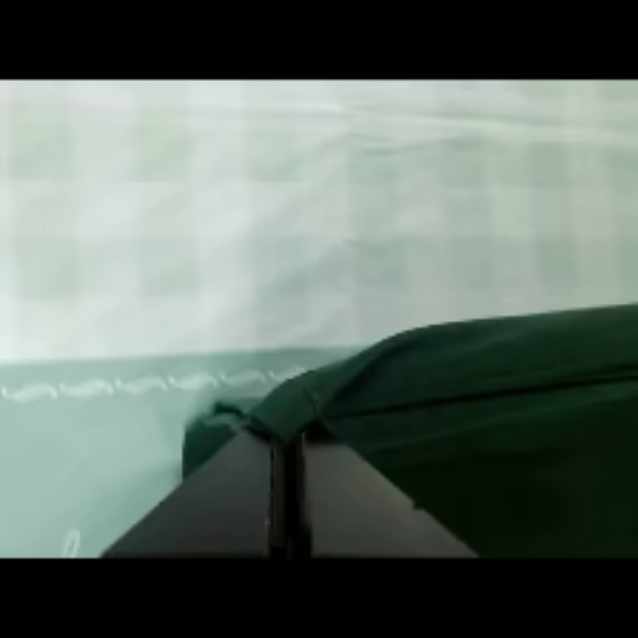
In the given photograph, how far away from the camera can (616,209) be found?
0.561 meters

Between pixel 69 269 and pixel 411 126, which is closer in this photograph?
pixel 69 269

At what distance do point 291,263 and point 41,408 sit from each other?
0.624ft

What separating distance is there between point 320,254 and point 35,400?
0.696 feet

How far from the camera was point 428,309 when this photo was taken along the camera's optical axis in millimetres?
506

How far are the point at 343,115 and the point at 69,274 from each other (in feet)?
0.740

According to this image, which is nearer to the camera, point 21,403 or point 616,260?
point 21,403

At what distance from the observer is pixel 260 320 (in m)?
0.469

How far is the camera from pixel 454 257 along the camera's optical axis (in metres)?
0.515

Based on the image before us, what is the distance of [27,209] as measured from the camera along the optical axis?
43.2 centimetres

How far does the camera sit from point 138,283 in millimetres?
448

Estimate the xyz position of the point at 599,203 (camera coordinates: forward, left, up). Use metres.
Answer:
(0.557, -0.246, 0.103)

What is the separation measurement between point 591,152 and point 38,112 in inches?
16.68

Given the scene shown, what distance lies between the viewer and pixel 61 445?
425mm

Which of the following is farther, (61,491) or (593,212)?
(593,212)

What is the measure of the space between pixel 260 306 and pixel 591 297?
0.271 meters

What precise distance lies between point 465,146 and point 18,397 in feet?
1.207

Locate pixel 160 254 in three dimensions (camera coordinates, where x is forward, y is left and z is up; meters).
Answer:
(0.454, 0.090, 0.050)

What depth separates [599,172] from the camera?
56.0 centimetres

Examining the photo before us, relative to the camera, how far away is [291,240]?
0.481m

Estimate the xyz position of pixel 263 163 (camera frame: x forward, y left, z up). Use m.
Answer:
(0.480, 0.024, 0.117)
